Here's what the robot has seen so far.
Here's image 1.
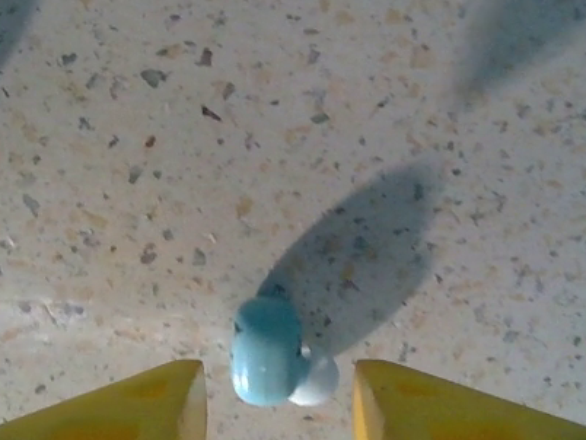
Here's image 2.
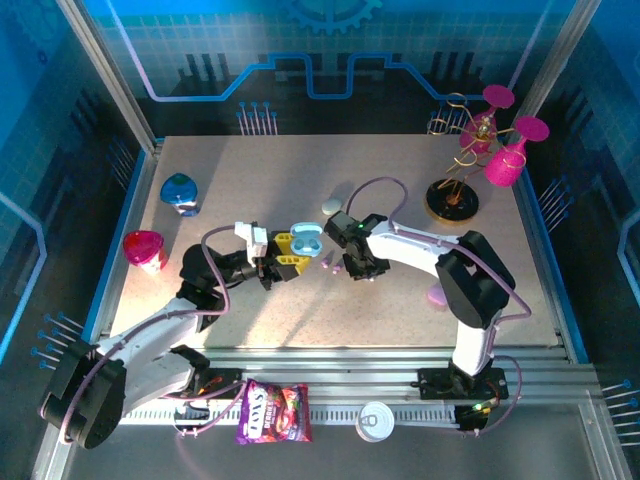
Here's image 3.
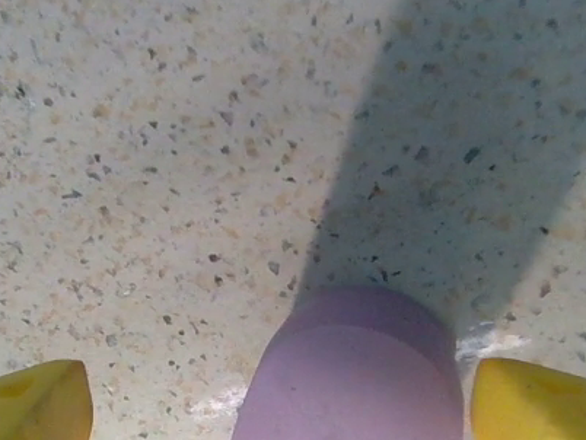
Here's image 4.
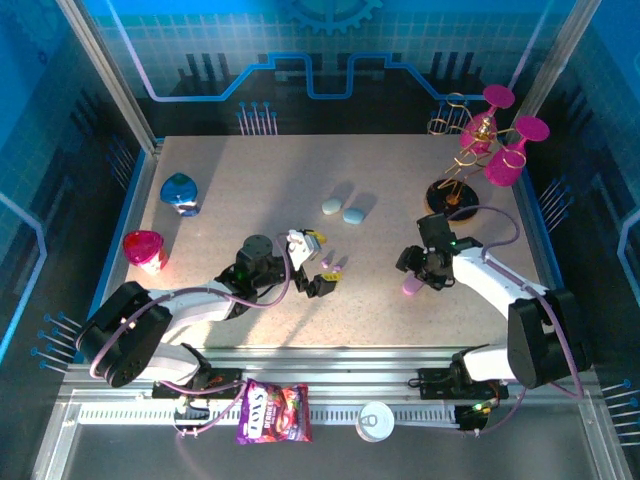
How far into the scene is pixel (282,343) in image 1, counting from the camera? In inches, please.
Depth: 4 in.

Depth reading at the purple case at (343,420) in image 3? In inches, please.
It's 4 in away.

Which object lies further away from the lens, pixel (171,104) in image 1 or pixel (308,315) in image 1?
I'd go with pixel (308,315) in image 1.

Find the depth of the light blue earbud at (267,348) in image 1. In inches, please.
Its depth is about 4 in.

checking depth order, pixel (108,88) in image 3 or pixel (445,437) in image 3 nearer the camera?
Going with pixel (445,437) in image 3.

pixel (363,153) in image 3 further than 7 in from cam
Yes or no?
No

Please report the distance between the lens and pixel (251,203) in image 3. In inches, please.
Looks like 5 in.

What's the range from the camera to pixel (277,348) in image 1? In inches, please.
4 in, roughly.

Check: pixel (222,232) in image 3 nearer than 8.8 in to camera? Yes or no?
Yes

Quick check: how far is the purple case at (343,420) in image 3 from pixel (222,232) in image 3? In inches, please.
I get 2 in.

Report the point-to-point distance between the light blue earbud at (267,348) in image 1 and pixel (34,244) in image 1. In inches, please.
Looks like 2 in.

